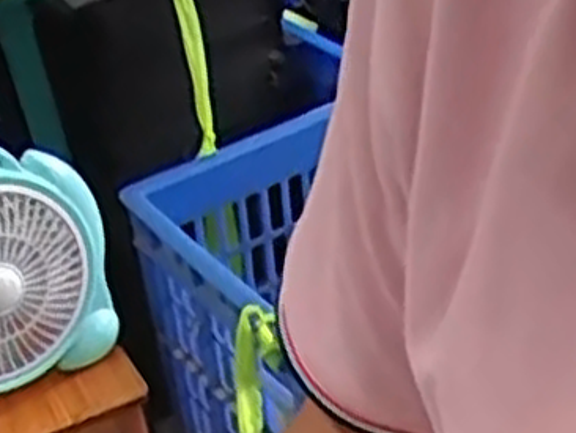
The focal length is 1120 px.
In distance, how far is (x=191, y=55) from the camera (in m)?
1.321

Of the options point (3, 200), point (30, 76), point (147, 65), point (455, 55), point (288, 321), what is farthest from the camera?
point (147, 65)

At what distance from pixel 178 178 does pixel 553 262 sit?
3.165 ft

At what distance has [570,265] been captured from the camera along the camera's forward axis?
0.845ft

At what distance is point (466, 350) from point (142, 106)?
3.325 feet

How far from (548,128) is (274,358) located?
763 millimetres

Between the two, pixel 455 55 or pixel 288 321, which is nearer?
pixel 455 55

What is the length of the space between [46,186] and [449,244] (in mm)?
739

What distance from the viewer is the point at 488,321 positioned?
27.8 cm

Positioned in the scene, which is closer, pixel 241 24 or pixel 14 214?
pixel 14 214

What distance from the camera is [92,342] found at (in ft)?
3.429

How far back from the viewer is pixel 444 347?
0.975 ft

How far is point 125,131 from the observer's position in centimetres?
125.1

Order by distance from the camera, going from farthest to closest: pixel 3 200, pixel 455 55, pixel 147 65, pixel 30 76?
pixel 147 65 → pixel 30 76 → pixel 3 200 → pixel 455 55

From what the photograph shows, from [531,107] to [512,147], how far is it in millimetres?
10

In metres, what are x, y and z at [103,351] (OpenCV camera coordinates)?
(-0.177, 0.130, 1.063)

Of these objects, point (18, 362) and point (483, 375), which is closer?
point (483, 375)

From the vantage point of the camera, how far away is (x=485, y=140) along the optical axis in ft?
0.893

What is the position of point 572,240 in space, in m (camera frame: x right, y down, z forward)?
(0.063, 0.005, 0.256)

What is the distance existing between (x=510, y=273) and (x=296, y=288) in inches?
6.42

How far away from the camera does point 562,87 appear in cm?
25.3

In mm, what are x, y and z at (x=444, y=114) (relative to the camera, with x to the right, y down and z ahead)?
(38, -25, 280)

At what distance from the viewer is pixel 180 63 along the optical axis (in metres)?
1.313
